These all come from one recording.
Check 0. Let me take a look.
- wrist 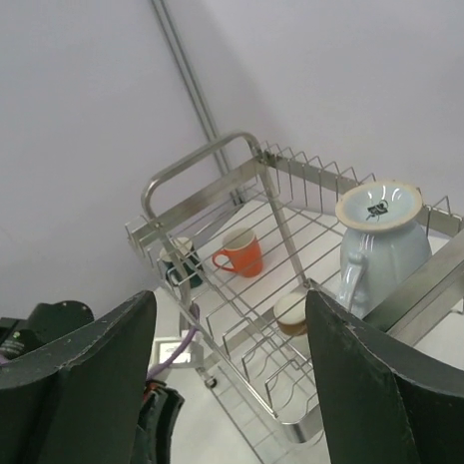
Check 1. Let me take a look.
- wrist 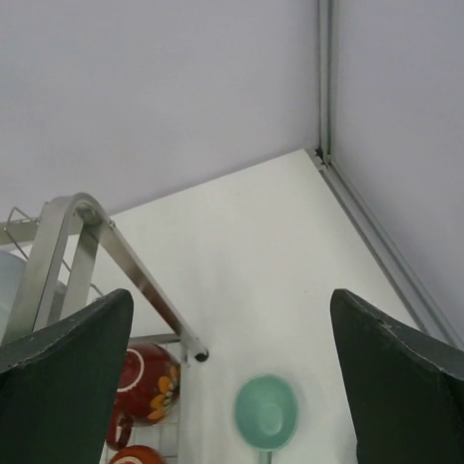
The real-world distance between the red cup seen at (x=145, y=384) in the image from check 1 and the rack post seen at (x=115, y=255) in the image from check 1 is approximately 207 mm.
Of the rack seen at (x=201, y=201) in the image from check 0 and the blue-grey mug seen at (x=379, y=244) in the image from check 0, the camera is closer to the blue-grey mug.
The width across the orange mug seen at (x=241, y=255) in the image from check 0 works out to 109 mm.
